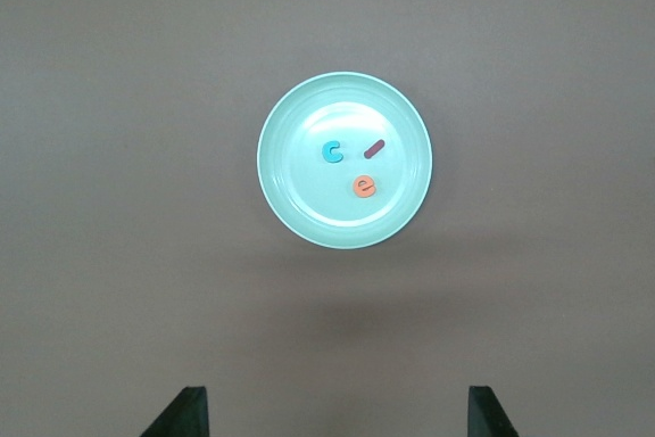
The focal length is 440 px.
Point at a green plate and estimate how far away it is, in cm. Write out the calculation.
Position in the image: (353, 110)
Edges: (282, 98), (406, 222)
Size in the image = √((406 − 282)² + (222 − 98)²) = 175 px
Physical size ≈ 19.6 cm
Distance from the camera = focal length × physical size ÷ size in the image = 440 × 19.6 ÷ 175 = 49.3 cm
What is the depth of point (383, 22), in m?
0.493
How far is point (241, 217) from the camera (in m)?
0.535
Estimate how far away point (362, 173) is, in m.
0.518
